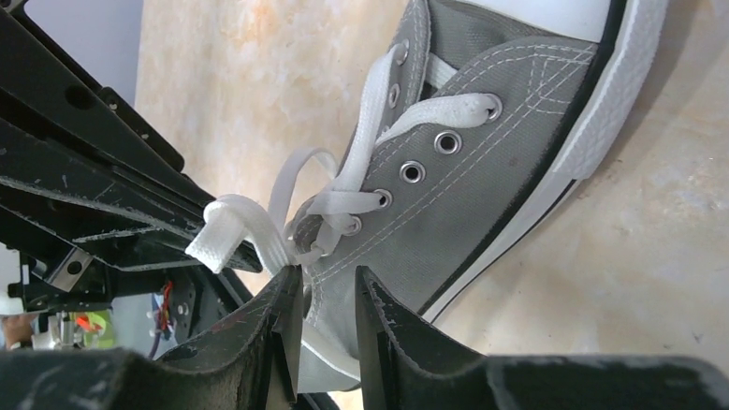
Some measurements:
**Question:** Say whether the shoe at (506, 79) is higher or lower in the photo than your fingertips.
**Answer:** higher

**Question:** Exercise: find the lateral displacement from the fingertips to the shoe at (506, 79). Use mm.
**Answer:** right: 56

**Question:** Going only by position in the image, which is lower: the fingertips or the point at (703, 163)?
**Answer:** the fingertips

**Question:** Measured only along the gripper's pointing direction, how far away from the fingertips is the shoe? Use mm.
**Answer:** 32

